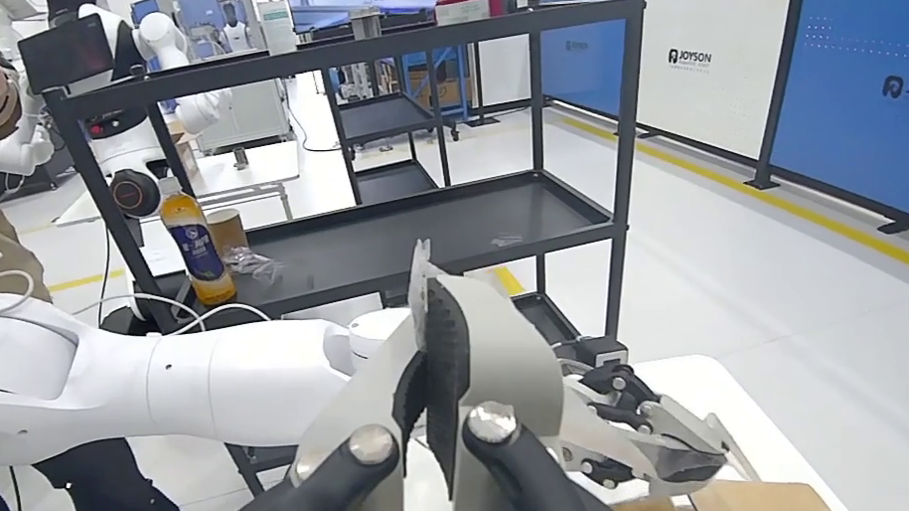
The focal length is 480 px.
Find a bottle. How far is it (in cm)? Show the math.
Location: (194, 243)
Edge pixels: (171, 195), (223, 304)
Size in the image = √((223 − 171)² + (304 − 195)²) = 121 px
True size ≈ 18.0 cm
Distance = focal length × true size ÷ size in the image = 480 × 18.0 ÷ 121 = 71.4 cm
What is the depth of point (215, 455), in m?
1.434
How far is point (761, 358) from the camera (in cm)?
148.2
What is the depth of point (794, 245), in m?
2.012
